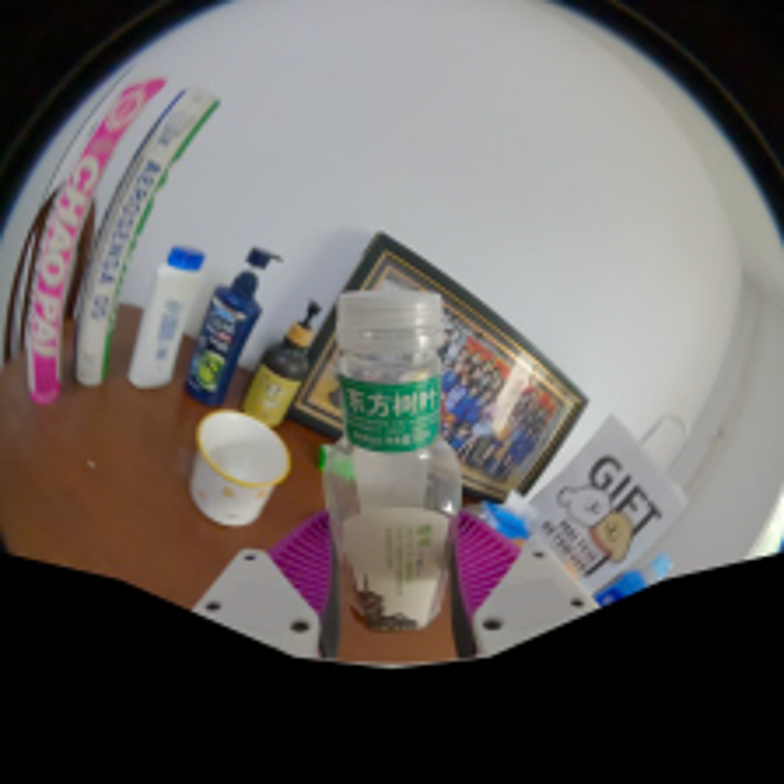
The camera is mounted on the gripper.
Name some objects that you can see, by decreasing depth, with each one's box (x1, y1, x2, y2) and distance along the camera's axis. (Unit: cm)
1. framed group photo: [290, 234, 588, 500], 60.3 cm
2. blue plastic object: [486, 500, 528, 539], 48.6 cm
3. white gift bag: [528, 416, 686, 592], 47.7 cm
4. dark blue pump bottle: [186, 248, 280, 406], 34.2 cm
5. white paper cup: [189, 410, 290, 525], 31.3 cm
6. white bottle: [130, 248, 203, 388], 31.3 cm

